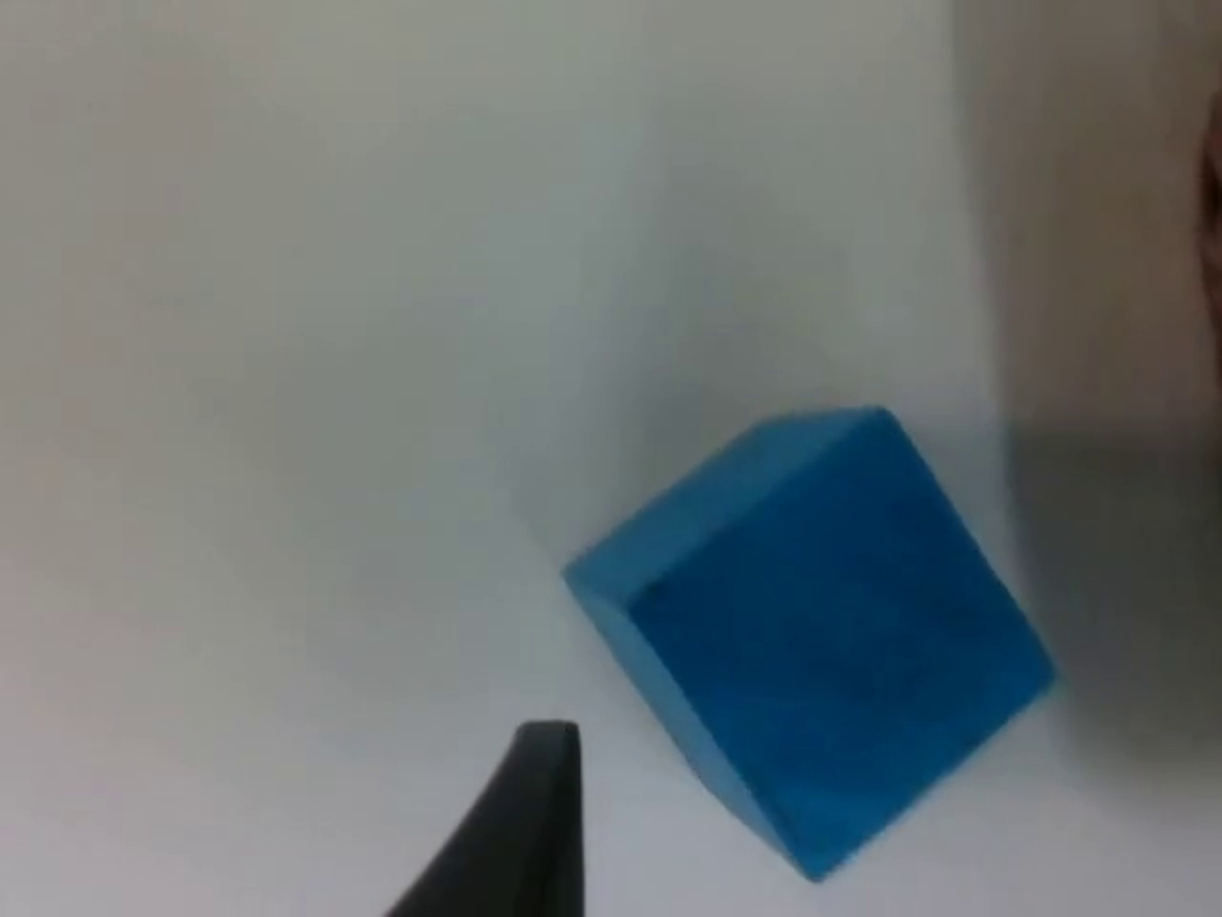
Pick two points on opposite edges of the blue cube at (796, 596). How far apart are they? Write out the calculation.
Real span ≈ 6.7 cm
Opposite edges: (700, 466), (933, 781)
Apparent span = √((933 − 700)² + (781 − 466)²) = 392 px
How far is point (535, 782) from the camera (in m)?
0.10
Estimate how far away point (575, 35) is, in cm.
21.1
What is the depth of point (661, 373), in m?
0.21
